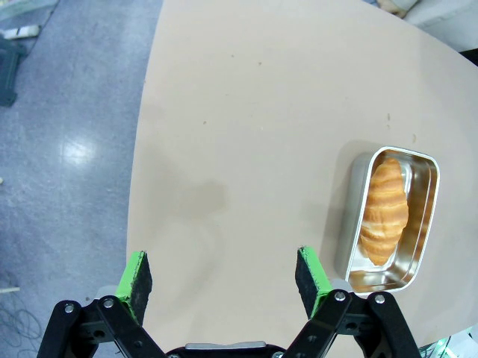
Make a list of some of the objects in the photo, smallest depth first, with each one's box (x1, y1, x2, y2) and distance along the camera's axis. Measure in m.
1. brown croissant: [360, 158, 409, 266]; 0.300 m
2. silver metal tray: [335, 147, 439, 294]; 0.319 m

